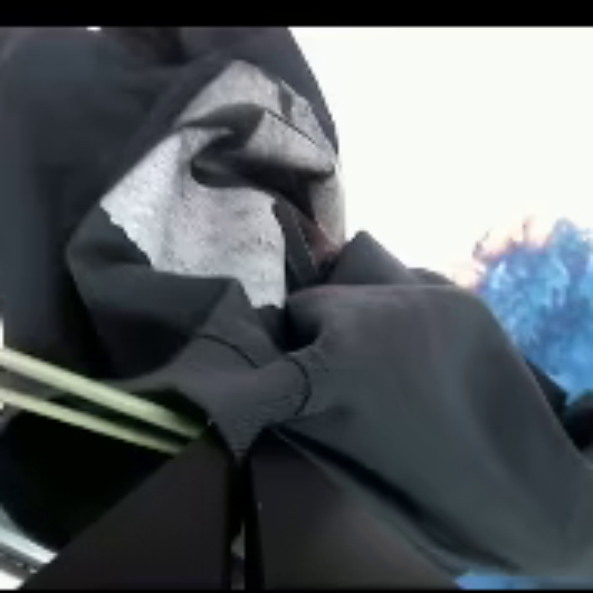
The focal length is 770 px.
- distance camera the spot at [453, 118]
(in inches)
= 18.4
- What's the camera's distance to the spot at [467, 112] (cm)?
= 46.7
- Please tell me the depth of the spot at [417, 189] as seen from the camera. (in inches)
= 18.2
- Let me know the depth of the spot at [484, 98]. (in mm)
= 467
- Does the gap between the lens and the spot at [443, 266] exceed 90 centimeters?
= Nope
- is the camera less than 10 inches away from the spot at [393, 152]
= Nope
